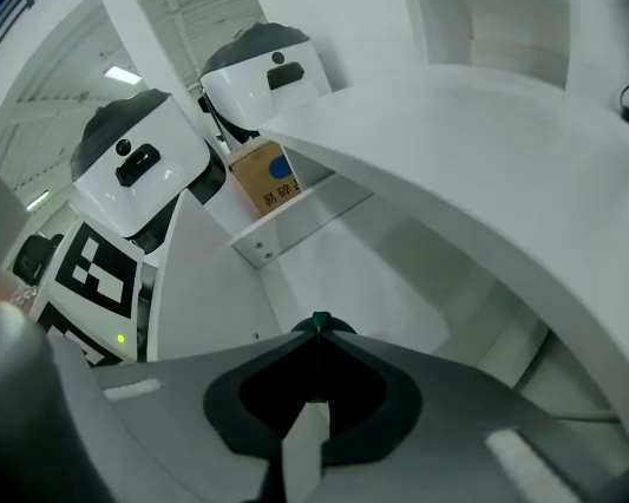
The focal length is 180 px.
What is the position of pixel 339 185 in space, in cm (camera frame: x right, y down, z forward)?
(4.2, -11.2, 29.0)

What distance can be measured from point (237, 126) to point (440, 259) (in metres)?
0.849

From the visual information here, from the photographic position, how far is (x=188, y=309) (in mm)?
104

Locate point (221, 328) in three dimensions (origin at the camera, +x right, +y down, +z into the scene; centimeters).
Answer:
(-7.4, 6.2, 12.8)

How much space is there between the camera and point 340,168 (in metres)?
0.085

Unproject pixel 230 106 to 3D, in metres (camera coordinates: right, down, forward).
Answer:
(-0.352, -0.590, 0.573)

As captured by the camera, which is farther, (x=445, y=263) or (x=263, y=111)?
(x=263, y=111)

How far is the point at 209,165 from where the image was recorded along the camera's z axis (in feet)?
1.994

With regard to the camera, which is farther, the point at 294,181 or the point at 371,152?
the point at 294,181

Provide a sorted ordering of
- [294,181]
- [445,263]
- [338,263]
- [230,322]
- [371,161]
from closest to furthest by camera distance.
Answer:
[371,161] → [230,322] → [445,263] → [338,263] → [294,181]

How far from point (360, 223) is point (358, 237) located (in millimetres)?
31

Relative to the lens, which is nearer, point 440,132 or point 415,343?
point 440,132

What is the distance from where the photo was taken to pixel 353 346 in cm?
8.0

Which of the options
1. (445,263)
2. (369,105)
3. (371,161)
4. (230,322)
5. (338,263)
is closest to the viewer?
(371,161)

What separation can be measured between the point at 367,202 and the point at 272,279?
0.224 metres

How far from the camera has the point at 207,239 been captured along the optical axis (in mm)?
195

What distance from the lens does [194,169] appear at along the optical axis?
55.3 centimetres

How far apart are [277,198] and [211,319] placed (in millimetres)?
493

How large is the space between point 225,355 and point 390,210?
306 millimetres

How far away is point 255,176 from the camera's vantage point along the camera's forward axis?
19.11 inches

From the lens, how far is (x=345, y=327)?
11.5cm

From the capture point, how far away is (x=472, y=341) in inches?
5.75

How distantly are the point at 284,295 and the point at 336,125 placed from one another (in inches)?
9.24
